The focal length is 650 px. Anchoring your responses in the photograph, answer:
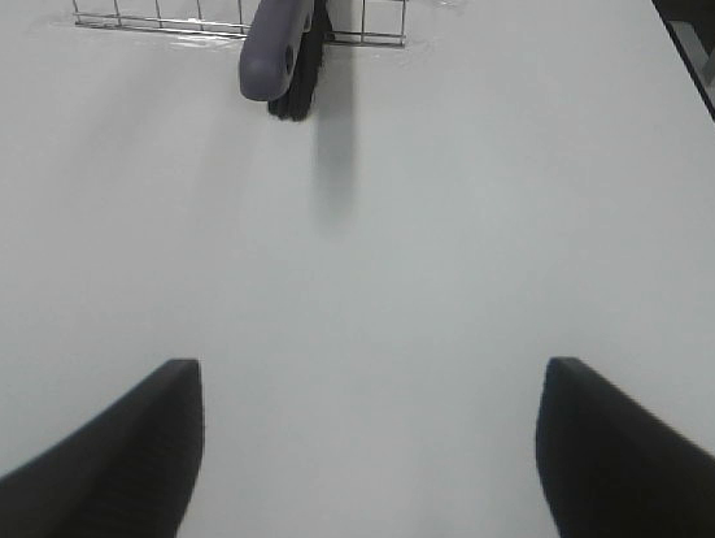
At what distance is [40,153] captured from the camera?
48.2 centimetres

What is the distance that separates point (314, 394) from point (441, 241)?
14.4 cm

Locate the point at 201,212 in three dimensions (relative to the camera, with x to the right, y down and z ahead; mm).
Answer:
(-109, -40, 455)

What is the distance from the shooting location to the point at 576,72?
57.4cm

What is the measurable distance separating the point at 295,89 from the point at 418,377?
0.259m

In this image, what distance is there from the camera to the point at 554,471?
11.4 centimetres

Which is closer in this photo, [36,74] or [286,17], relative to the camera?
[286,17]

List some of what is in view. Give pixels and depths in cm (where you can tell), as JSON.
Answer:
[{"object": "grey-purple brush", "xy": [282, 33], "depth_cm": 36.2}, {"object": "wire rack", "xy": [191, 1]}]

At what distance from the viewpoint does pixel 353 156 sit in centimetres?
49.6

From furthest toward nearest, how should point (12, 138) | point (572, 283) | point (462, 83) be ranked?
1. point (462, 83)
2. point (12, 138)
3. point (572, 283)

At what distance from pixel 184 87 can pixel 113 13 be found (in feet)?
0.421

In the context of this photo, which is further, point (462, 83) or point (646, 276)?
point (462, 83)

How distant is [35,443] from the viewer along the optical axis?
353 mm

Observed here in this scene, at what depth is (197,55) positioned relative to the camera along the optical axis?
1.854ft

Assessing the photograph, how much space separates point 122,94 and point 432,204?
26.9cm

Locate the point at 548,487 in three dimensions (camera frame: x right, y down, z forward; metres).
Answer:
(0.034, 0.039, 0.118)

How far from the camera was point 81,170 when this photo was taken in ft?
1.554

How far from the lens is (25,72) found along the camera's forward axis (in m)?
0.537
